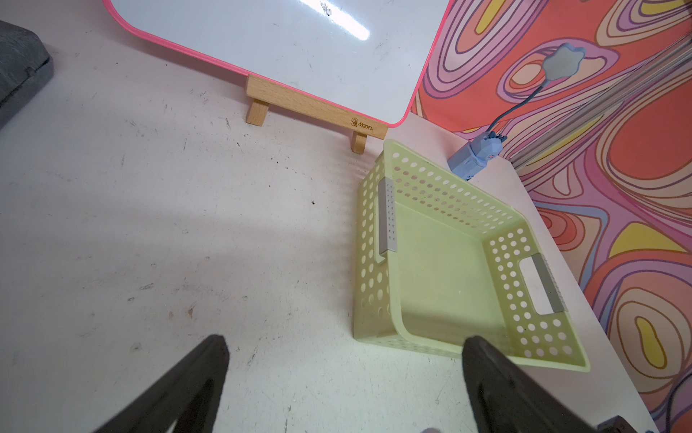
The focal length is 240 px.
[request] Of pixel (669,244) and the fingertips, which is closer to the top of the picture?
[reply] pixel (669,244)
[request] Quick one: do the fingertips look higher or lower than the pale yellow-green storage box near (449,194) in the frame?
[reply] lower
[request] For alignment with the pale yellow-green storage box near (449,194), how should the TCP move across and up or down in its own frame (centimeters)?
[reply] right: 15.0, down: 4.9
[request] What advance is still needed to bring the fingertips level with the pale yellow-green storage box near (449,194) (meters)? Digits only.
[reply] 0.265
